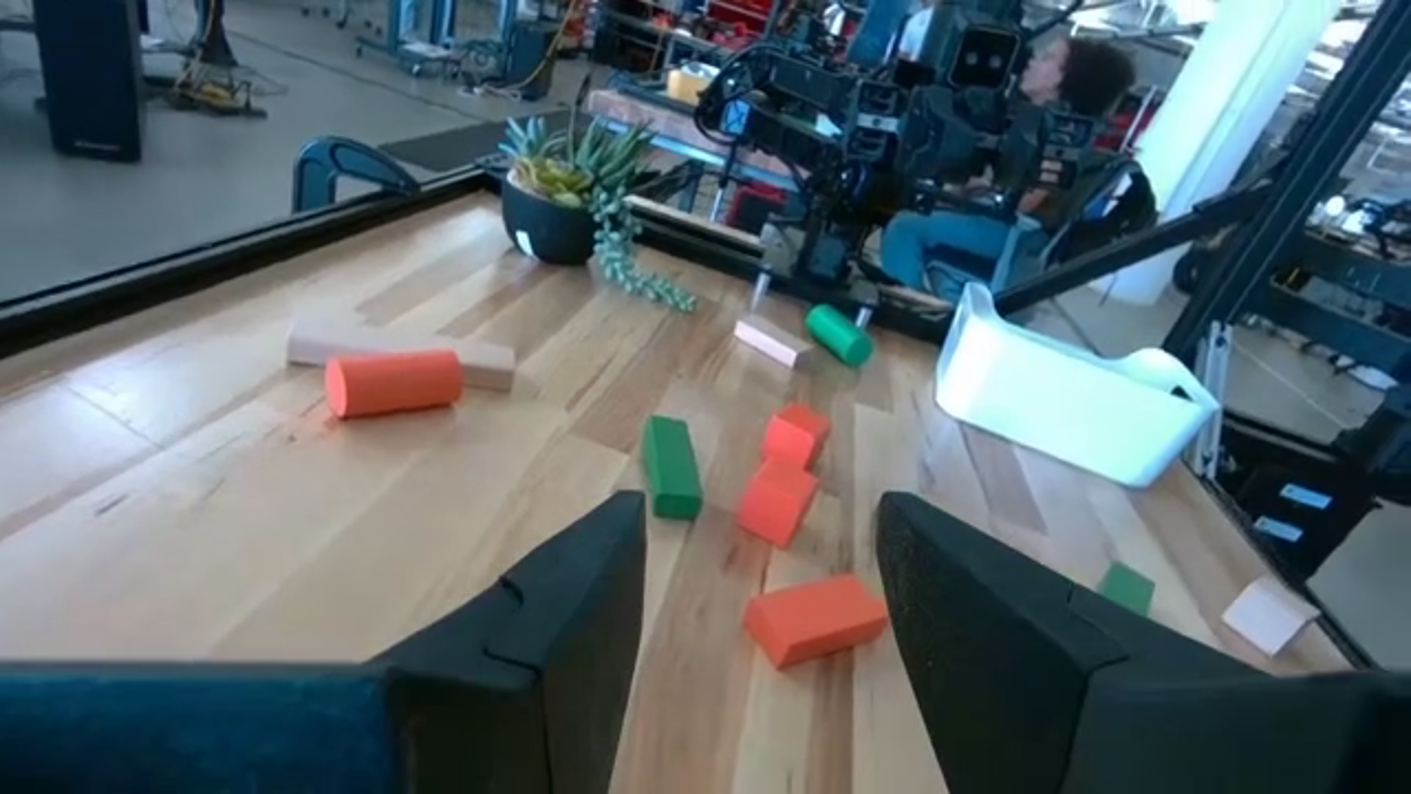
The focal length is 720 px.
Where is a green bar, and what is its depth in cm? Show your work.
Location: (830, 327)
Opposite edges: (810, 311), (868, 359)
Span in the image = sqrt((868 - 810)**2 + (359 - 311)**2) = 75 px
Real span ~ 6.8 cm
Depth = focal length * real span / span in the image = 720 * 6.8 / 75 = 65.3 cm
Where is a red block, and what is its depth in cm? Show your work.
Location: (816, 618)
Opposite edges: (806, 585), (826, 652)
Span in the image = sqrt((826 - 806)**2 + (652 - 585)**2) = 70 px
Real span ~ 3.0 cm
Depth = focal length * real span / span in the image = 720 * 3.0 / 70 = 30.9 cm
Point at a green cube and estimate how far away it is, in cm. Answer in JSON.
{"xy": [669, 455], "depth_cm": 39.0}
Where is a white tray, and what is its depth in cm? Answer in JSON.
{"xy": [1085, 406], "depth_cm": 54.6}
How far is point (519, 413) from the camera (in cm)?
41.1
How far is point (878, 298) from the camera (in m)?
0.724
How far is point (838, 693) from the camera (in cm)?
29.7
